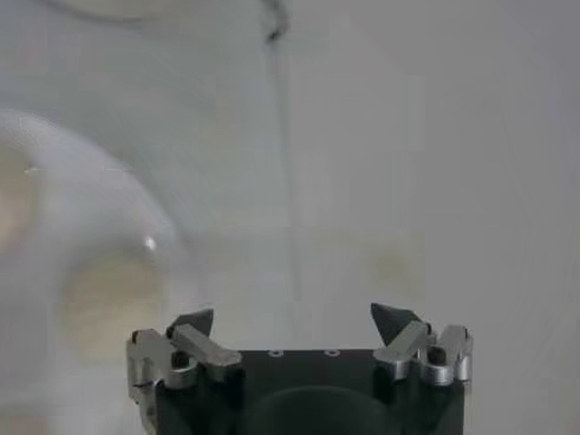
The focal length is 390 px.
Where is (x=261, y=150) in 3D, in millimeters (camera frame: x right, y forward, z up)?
(-31, 428, 73)

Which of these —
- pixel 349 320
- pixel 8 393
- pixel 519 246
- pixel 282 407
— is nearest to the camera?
pixel 282 407

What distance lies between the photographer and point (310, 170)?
0.440 meters

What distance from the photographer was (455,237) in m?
0.424

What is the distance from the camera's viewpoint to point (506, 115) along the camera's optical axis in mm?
404

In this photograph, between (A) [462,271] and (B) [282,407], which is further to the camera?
(A) [462,271]

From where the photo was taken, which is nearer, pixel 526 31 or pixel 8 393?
pixel 8 393

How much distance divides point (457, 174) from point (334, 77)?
17.2 cm

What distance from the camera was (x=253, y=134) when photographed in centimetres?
42.4

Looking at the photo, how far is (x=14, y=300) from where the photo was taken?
0.276 m

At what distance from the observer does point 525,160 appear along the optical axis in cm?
39.3

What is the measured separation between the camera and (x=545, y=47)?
0.389 metres

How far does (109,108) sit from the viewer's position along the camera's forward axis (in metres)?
0.351

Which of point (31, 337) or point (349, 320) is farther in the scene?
point (349, 320)

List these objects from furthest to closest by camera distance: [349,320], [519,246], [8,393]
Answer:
[349,320]
[519,246]
[8,393]

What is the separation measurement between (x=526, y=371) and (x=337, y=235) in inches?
9.05

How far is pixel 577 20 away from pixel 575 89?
0.215 ft

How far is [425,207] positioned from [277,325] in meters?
0.211

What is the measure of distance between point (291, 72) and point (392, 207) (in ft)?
0.617

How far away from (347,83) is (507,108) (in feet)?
0.544

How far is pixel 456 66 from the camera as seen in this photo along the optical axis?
1.416 feet

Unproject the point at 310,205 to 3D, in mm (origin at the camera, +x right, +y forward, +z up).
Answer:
(22, 440, 14)

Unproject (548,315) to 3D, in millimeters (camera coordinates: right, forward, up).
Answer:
(248, 377, -94)
